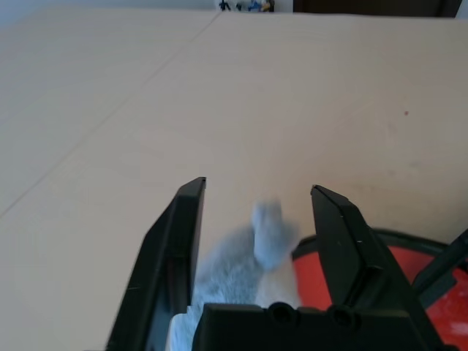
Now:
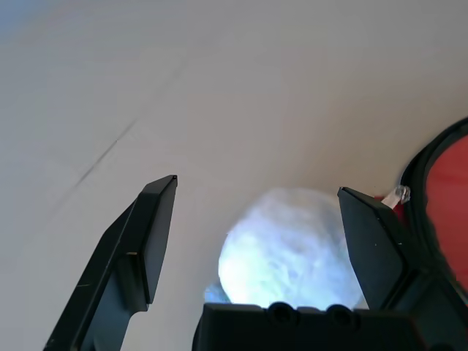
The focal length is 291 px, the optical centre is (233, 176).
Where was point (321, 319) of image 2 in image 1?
on the gripper
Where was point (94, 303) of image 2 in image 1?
on the gripper
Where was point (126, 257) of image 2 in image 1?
on the gripper
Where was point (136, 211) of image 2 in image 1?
on the gripper
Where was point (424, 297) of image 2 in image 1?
on the gripper
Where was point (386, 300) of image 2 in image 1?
on the gripper
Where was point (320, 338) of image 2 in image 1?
on the gripper
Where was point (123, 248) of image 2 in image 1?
on the gripper
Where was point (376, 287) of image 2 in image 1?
on the gripper
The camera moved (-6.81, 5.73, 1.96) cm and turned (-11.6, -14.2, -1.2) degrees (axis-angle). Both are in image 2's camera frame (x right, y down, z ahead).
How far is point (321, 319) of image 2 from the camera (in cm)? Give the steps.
Same point in image 1: it moves with the camera, so can't triangulate
Estimated depth ≈ 5.9 cm
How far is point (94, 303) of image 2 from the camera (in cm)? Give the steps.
Same point in image 1: it moves with the camera, so can't triangulate
Estimated depth ≈ 6.4 cm
